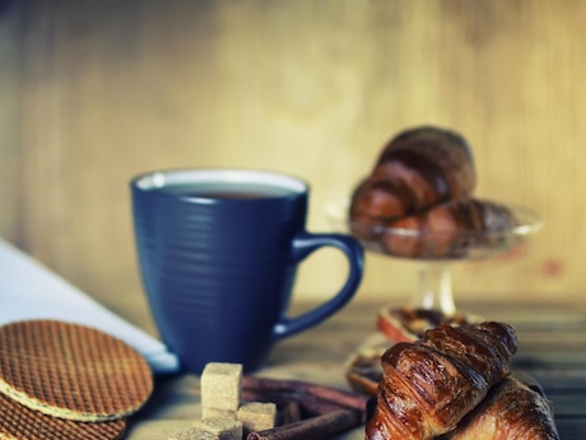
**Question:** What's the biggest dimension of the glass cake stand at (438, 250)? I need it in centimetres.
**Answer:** 12 centimetres

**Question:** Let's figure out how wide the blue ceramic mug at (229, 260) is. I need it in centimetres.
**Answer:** 12 centimetres

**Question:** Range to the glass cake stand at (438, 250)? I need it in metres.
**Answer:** 0.79 metres

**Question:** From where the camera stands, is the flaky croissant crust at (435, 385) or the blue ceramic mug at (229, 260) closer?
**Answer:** the flaky croissant crust

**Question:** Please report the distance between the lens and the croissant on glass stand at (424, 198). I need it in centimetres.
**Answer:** 79 centimetres

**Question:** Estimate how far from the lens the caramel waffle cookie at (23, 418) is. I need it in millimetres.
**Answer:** 693 millimetres

